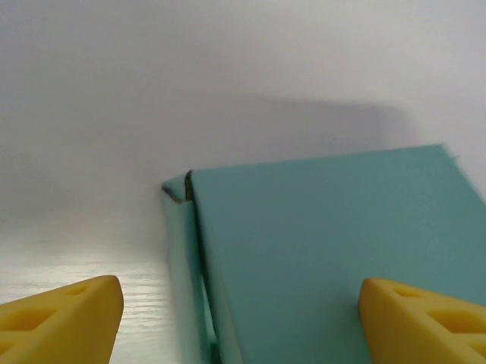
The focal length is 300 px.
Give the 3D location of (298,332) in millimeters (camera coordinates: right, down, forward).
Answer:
(18, 46, 90)

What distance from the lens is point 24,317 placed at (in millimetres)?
71

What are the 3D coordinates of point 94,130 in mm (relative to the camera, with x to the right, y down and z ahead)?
(-60, -21, 121)

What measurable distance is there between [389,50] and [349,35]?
0.116 feet

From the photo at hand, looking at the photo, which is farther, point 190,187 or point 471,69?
point 471,69

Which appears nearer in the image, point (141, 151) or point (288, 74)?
point (141, 151)

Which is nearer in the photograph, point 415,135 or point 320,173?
point 320,173

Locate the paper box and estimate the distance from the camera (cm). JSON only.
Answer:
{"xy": [327, 250], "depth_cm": 10.7}

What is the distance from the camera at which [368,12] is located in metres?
0.176

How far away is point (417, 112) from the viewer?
0.211 m

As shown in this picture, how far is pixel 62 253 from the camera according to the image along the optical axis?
0.401 ft

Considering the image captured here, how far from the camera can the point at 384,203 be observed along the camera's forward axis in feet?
0.408

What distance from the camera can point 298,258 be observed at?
0.102m

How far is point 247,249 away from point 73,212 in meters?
0.075

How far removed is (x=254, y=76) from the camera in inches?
5.87

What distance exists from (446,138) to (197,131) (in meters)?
0.205

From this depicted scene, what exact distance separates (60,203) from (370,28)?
191 millimetres

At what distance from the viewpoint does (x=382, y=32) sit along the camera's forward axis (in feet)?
0.601
